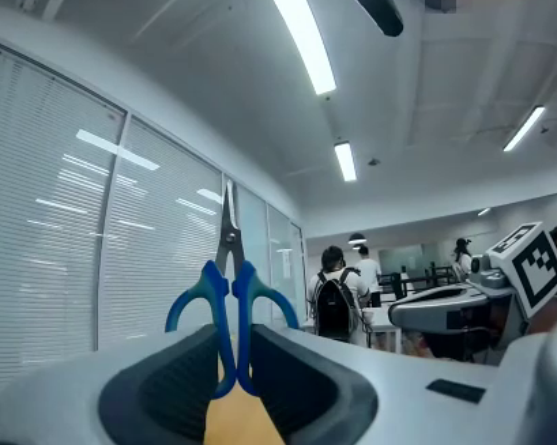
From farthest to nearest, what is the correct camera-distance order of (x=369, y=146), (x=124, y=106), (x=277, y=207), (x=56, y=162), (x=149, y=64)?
1. (x=369, y=146)
2. (x=277, y=207)
3. (x=149, y=64)
4. (x=124, y=106)
5. (x=56, y=162)

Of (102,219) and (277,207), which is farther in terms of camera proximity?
(277,207)

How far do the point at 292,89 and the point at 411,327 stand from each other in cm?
298.2

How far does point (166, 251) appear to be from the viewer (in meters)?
1.237

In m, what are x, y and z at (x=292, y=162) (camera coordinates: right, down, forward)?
(0.291, -1.190, 4.078)

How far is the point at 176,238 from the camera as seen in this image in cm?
133.9

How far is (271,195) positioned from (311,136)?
1.260 meters

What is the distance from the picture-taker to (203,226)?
5.392 ft

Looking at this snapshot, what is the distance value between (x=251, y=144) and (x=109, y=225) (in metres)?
2.316

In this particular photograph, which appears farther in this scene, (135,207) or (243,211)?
(243,211)

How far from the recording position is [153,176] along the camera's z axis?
3.998 feet

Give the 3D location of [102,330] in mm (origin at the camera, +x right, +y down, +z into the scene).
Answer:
(-861, 561, 726)

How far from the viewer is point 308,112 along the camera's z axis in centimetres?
293.6

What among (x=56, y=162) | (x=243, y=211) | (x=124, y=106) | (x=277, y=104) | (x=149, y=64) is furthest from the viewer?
(x=277, y=104)

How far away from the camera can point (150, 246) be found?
3.676 feet

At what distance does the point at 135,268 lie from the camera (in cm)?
99.1

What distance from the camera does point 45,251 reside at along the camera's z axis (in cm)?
54.2

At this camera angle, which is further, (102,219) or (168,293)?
(168,293)

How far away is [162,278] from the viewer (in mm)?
1165

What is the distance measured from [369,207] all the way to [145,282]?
4403mm

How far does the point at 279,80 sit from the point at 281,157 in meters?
1.552

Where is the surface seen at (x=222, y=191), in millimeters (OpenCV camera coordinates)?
(-555, -321, 2007)

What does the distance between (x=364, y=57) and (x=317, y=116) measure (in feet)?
3.526
